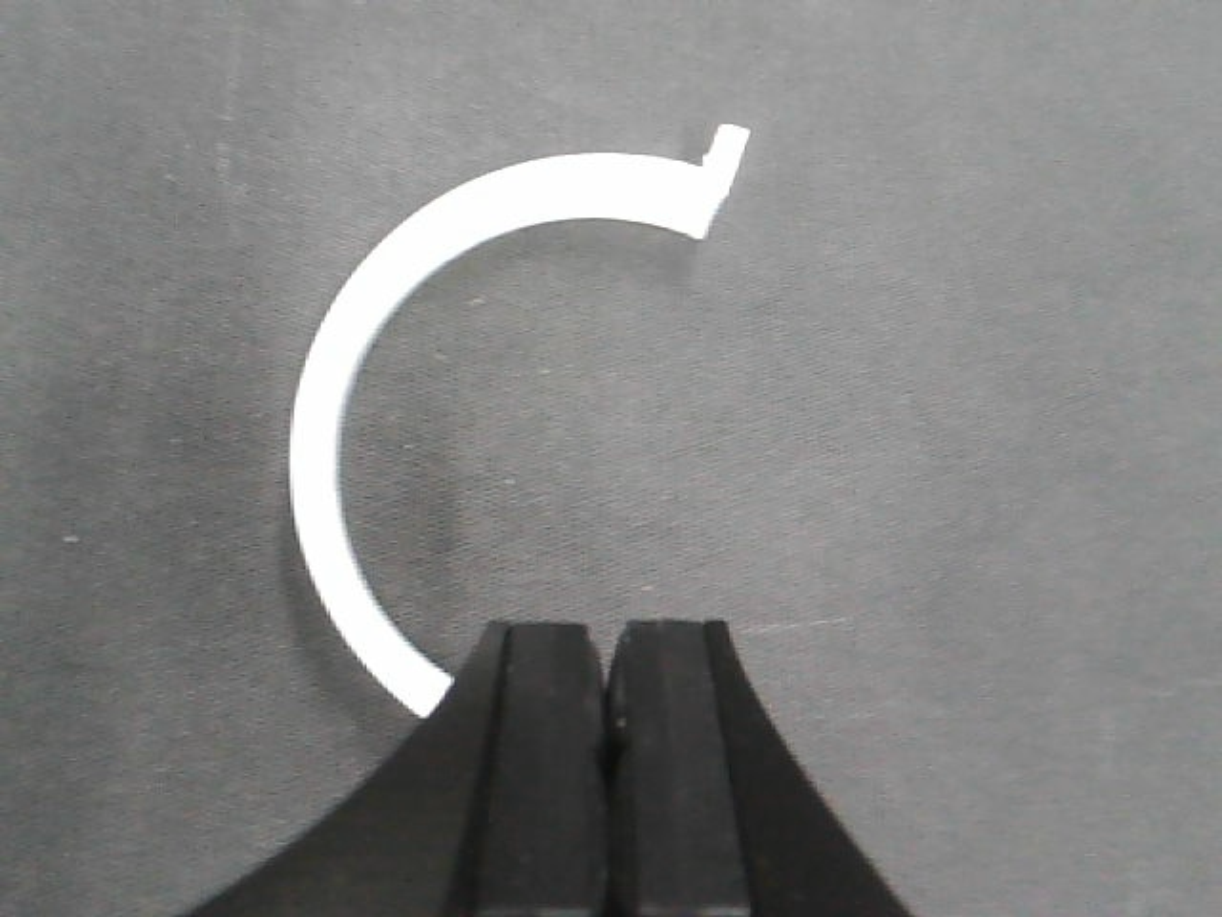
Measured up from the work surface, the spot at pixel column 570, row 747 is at 17.2 cm.
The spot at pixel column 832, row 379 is 0.0 cm above the work surface.
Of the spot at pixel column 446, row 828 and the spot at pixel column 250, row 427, the spot at pixel column 446, row 828 is higher.
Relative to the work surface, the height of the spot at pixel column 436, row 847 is 18.8 cm.
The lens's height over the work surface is 26.2 cm.
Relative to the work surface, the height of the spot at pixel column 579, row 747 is 17.2 cm.
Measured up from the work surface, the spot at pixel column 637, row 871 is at 18.8 cm.
